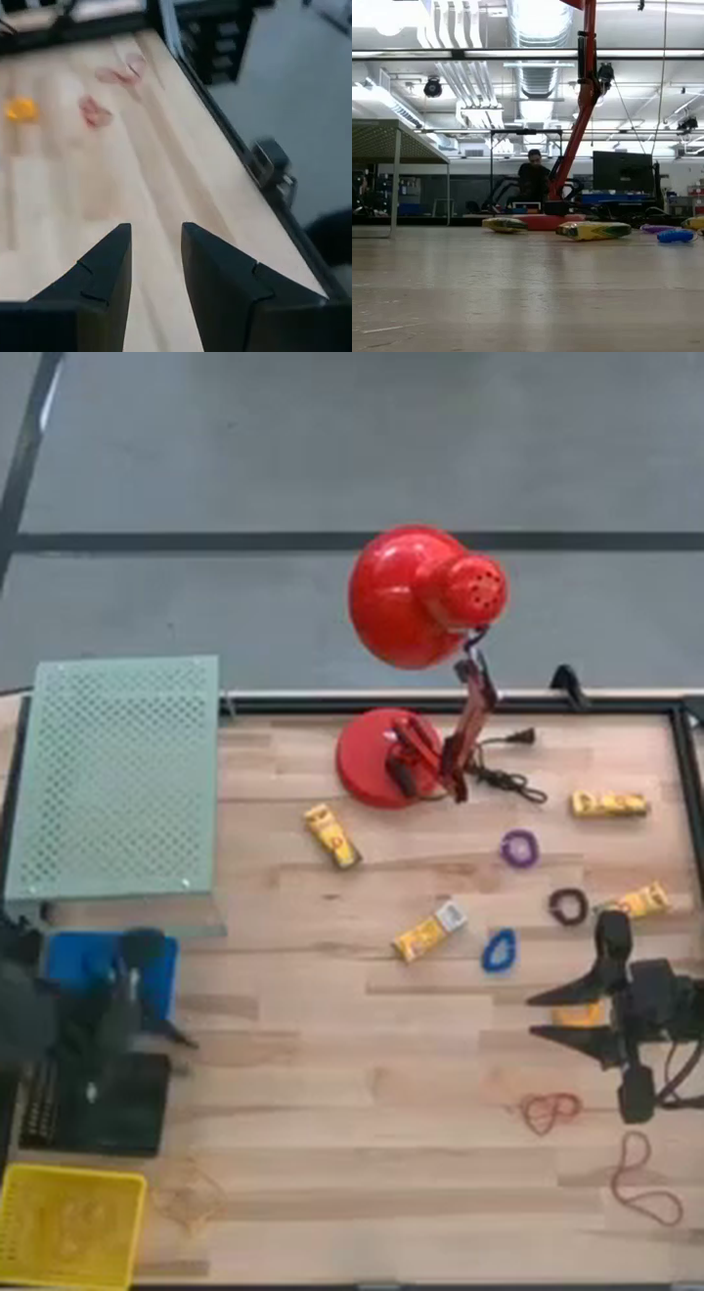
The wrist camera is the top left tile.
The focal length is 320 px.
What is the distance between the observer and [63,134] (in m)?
0.48

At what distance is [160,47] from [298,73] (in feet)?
5.79

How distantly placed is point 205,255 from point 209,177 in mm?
368

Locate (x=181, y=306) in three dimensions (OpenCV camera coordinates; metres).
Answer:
(0.005, 0.138, 0.338)

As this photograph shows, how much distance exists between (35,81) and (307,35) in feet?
7.92

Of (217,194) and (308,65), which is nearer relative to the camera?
(217,194)

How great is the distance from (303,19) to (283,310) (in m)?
3.02

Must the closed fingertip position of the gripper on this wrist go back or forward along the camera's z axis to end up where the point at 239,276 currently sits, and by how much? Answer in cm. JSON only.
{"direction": "back", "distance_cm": 3.9}

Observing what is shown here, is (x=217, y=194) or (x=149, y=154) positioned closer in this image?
(x=217, y=194)

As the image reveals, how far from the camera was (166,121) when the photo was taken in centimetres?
51.3

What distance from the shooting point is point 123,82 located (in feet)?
1.87

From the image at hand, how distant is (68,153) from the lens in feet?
1.50

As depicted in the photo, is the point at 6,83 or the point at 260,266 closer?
the point at 260,266

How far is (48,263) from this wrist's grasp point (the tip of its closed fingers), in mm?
293

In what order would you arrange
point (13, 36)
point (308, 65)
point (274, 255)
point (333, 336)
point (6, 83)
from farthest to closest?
point (308, 65), point (13, 36), point (6, 83), point (274, 255), point (333, 336)

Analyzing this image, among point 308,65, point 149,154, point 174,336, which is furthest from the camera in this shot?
point 308,65

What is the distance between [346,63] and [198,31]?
191.8 centimetres

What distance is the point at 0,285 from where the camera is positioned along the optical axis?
331 millimetres

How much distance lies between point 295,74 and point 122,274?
2319 millimetres

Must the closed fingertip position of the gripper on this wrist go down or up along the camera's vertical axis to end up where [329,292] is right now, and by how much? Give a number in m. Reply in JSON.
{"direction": "down", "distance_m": 0.105}

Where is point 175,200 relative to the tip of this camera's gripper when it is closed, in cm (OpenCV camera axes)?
(0.4, 1.3, 31.1)

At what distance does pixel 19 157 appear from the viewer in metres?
0.45

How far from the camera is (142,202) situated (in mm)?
415

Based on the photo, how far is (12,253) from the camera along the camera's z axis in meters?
0.35

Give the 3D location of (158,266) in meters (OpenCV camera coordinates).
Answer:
(-0.021, 0.104, 0.364)

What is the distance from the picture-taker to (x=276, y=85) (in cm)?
207.1

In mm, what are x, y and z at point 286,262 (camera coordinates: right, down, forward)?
(123, 99, 381)
